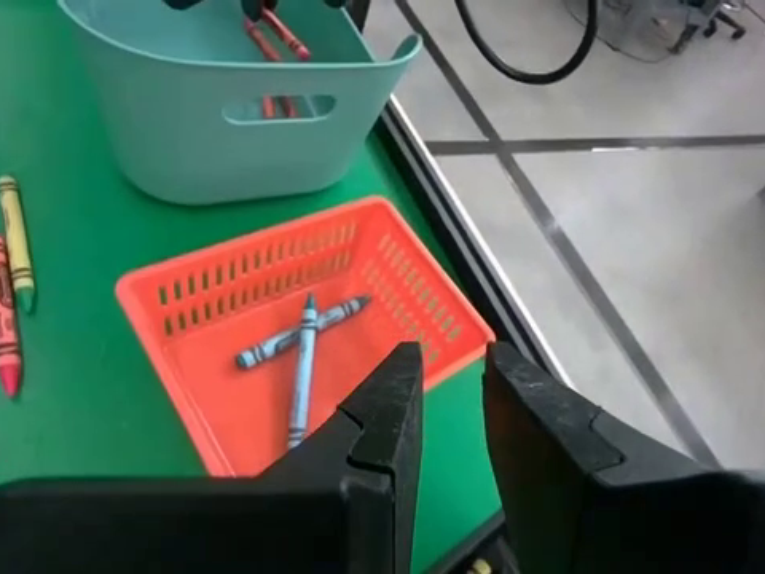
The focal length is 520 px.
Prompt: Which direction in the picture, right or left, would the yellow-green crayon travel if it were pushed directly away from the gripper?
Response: left

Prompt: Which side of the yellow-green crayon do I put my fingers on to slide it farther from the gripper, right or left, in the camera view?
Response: right

